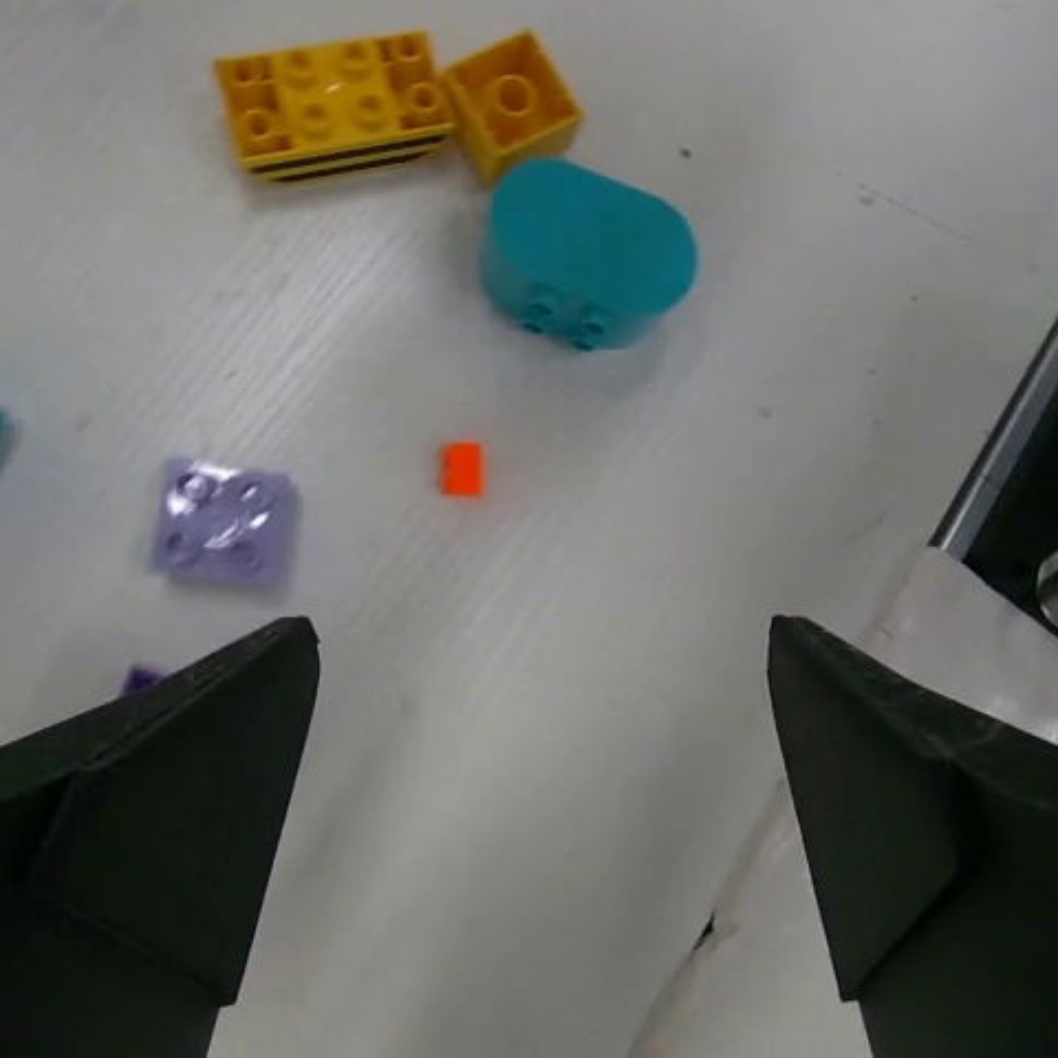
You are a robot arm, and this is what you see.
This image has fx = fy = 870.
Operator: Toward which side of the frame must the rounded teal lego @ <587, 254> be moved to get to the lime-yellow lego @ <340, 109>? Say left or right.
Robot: left
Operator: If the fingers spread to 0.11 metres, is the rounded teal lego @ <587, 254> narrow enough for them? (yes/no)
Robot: Yes
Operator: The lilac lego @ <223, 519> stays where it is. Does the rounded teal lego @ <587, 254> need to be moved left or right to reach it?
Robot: left
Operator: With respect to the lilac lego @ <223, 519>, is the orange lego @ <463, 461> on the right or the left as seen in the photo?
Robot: right
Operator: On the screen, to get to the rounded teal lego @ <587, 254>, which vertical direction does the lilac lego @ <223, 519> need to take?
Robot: up
